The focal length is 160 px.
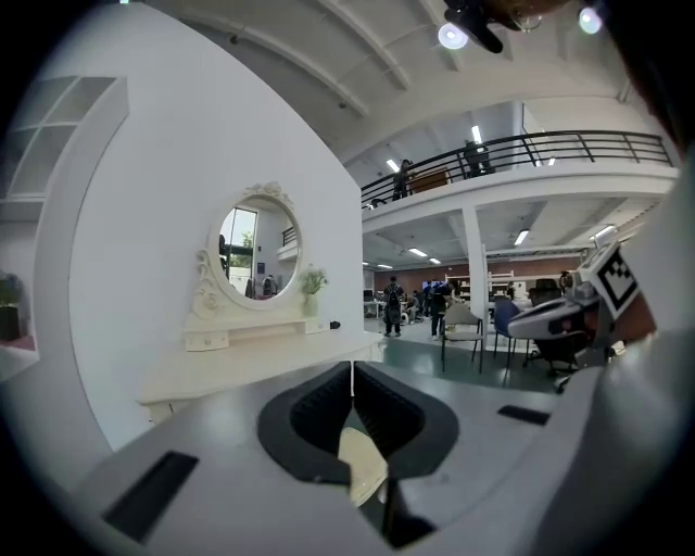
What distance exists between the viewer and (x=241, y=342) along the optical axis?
631mm

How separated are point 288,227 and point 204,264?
51.3 centimetres

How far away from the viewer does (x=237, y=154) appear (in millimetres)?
670

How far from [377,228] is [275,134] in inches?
122.19

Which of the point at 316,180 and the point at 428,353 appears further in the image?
the point at 428,353

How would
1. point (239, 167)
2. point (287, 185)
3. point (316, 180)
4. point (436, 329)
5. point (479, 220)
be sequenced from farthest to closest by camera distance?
point (436, 329) → point (479, 220) → point (316, 180) → point (287, 185) → point (239, 167)

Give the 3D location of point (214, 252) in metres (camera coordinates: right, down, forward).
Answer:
(-0.615, -0.118, 0.614)

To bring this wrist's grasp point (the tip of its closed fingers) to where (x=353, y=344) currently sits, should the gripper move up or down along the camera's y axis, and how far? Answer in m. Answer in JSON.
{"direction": "down", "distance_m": 0.248}

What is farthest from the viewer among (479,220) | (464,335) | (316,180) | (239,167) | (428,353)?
(479,220)

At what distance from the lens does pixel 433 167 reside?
9.398 feet

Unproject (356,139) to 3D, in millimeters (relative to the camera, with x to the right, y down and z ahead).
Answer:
(224, -4282, 4128)

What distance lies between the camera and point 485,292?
210.7 cm

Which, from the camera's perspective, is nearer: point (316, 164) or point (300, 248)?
point (300, 248)

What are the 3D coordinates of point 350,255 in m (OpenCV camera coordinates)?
(0.006, -0.188, 1.346)

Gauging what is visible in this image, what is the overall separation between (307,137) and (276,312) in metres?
1.37

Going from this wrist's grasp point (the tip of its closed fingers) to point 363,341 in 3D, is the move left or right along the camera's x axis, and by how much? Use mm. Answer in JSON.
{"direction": "right", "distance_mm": 59}

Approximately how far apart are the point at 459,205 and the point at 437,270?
3.26 meters

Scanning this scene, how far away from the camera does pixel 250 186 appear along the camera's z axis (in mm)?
739

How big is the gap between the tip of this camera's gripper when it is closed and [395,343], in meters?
3.55

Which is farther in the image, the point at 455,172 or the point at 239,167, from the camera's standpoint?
the point at 455,172

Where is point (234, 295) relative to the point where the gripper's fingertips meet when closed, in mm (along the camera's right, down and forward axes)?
(-552, 30, 564)

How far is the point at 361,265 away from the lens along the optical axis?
57.39 inches

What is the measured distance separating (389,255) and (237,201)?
5094mm

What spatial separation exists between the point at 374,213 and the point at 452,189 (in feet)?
5.83

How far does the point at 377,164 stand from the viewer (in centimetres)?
473.4

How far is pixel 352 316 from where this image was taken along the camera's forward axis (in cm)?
128.8

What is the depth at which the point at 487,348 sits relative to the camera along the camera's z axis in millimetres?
2095
